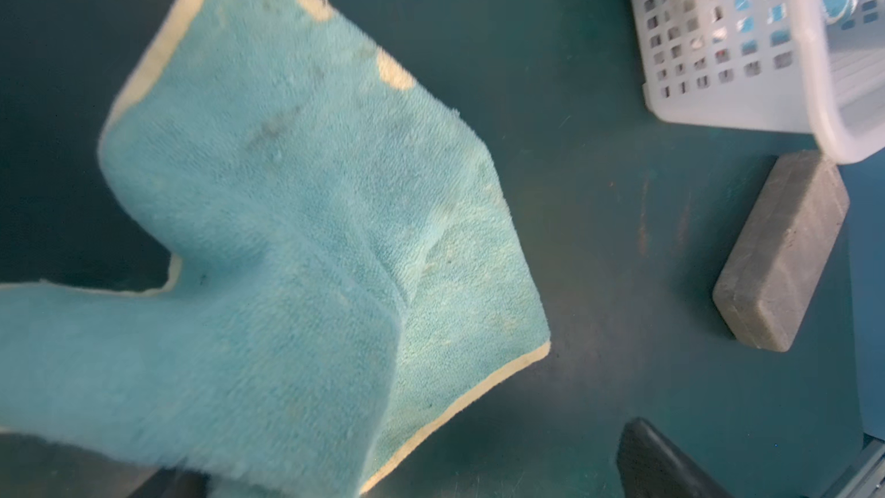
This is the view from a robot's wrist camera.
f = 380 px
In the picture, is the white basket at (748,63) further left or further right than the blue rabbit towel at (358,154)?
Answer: right
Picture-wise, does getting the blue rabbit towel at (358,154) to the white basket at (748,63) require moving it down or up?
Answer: up
